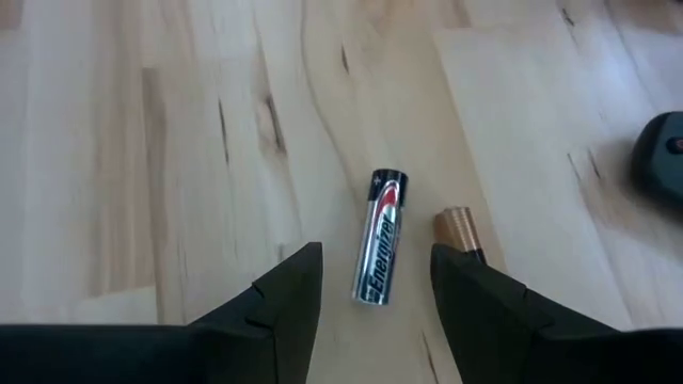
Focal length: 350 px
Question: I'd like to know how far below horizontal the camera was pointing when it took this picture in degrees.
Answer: 74 degrees

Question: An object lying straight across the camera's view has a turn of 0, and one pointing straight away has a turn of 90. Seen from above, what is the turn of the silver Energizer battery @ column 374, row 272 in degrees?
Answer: 80 degrees

